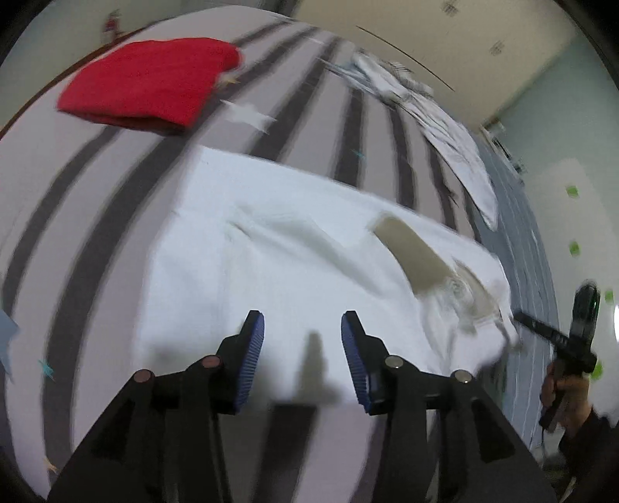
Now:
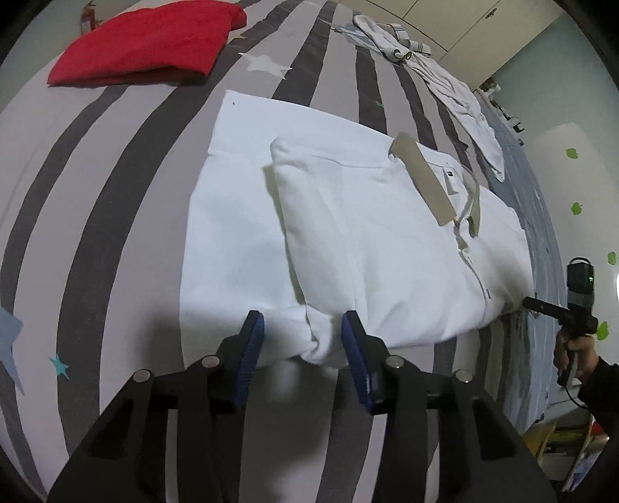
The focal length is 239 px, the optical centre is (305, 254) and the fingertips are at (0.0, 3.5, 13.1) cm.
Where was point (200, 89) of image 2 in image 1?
[182, 142]
